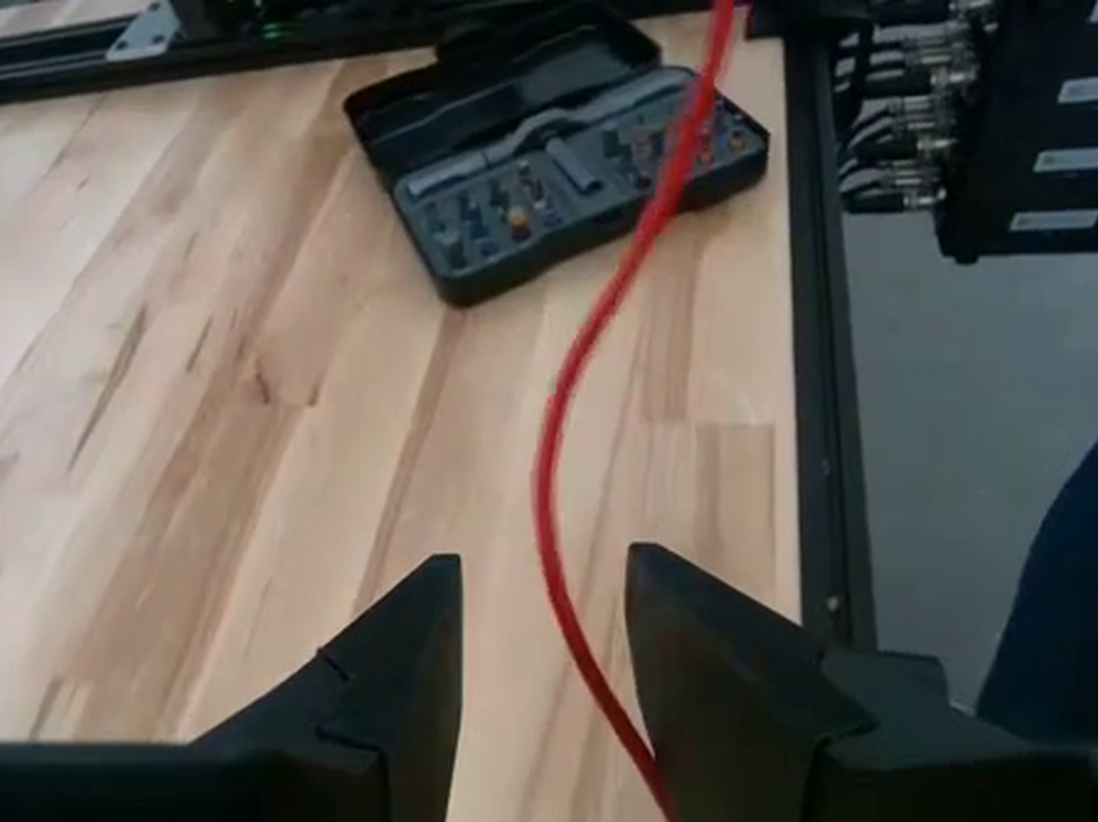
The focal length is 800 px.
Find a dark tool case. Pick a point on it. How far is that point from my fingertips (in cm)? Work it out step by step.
Where the fingertips would meet: at (538, 590), depth ≈ 11.0 cm
Dark tool case: at (520, 134), depth ≈ 37.7 cm
Forward = object depth - fingertip depth = 37.7 - 11.0 = 26.7 cm
Right of the fingertips ≈ 1.7 cm
Down from the fingertips ≈ -16.9 cm
Straight-line distance = √(forward² + right² + down²) = √(26.7² + 1.7² + (-16.9)²) = 31.6 cm
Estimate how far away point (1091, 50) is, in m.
0.414
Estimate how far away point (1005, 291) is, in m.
1.191
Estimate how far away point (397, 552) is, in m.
0.282
